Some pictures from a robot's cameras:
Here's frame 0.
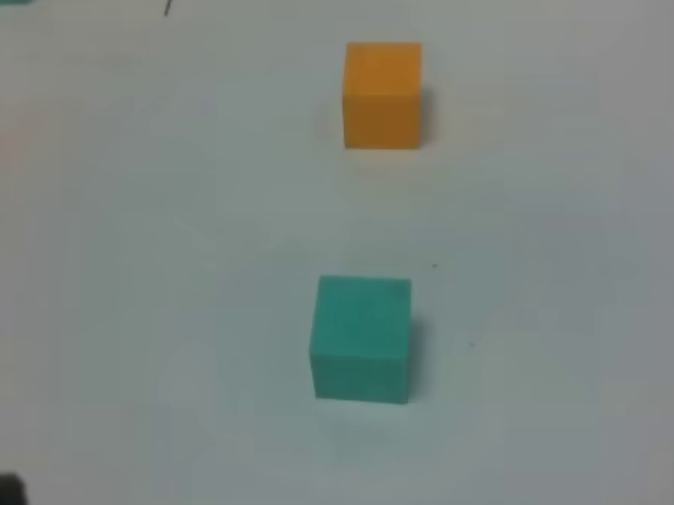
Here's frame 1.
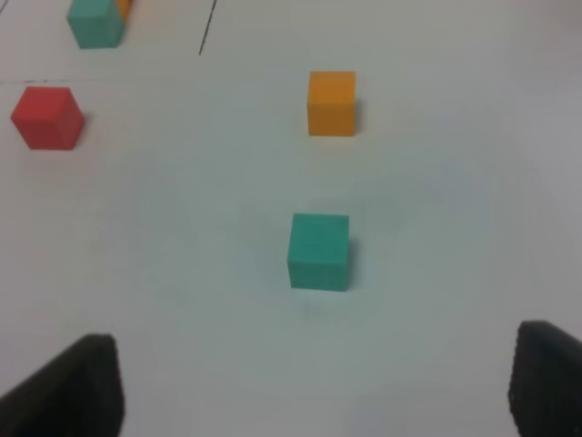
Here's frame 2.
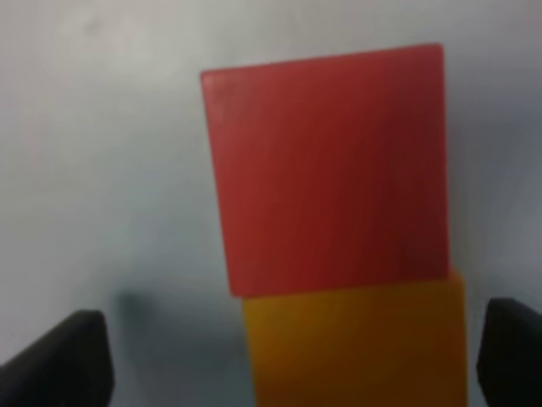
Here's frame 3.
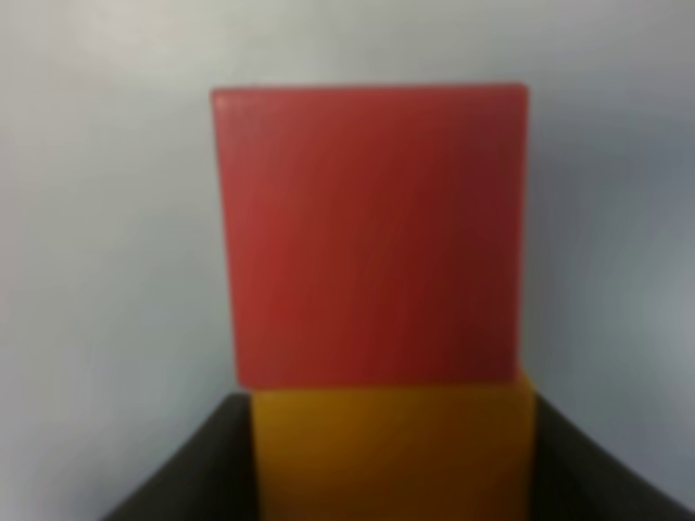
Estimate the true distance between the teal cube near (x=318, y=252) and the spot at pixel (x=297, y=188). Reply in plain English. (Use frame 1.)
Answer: As the crow flies, the teal cube near (x=318, y=252) to the spot at pixel (x=297, y=188) is 98 millimeters.
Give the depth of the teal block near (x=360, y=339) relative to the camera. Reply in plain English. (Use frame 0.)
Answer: The teal block near (x=360, y=339) lies at roughly 368 millimeters from the camera.
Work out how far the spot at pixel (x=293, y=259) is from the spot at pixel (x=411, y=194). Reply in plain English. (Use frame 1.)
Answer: Between the spot at pixel (x=293, y=259) and the spot at pixel (x=411, y=194), the distance is 127 millimeters.
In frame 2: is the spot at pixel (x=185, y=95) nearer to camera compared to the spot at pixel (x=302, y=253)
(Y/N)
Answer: N
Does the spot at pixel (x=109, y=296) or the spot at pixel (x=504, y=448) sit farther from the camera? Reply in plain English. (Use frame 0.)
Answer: Of the pair the spot at pixel (x=109, y=296) and the spot at pixel (x=504, y=448), the one farther out is the spot at pixel (x=109, y=296).
